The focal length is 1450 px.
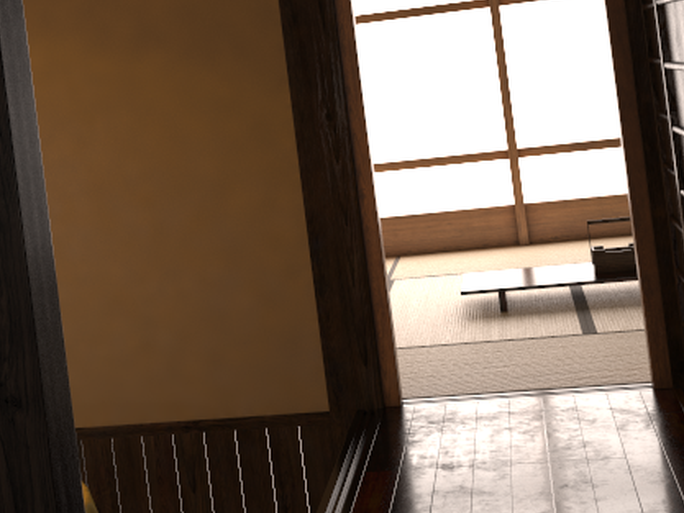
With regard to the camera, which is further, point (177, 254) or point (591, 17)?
point (591, 17)

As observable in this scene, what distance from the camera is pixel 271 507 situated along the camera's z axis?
5.85 metres

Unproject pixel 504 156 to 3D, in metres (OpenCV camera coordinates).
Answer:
(1.06, -0.66, 9.76)

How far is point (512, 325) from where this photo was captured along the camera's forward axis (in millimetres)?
7125

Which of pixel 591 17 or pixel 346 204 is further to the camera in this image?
pixel 591 17

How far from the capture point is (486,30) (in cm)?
1378

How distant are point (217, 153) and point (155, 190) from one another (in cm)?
29

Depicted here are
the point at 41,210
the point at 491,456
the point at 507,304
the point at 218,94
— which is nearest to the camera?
the point at 41,210

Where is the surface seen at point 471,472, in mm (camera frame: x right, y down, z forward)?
(396, 670, 4781)

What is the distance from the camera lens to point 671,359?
5.60 meters

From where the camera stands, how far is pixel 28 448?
5.91 feet

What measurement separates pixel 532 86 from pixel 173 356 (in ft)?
28.2

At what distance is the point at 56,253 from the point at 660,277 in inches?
90.7

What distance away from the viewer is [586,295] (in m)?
7.71

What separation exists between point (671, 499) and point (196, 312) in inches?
82.7

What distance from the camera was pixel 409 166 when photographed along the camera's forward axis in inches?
387

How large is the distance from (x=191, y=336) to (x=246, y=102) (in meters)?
0.95

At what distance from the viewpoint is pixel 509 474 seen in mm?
4728

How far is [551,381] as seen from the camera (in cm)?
592

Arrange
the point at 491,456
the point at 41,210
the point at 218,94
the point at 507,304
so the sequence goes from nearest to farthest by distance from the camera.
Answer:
the point at 41,210 < the point at 491,456 < the point at 218,94 < the point at 507,304

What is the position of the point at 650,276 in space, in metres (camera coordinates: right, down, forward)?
(1.12, 0.06, 5.57)

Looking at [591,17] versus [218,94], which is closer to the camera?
[218,94]

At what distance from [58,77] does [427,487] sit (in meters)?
2.23
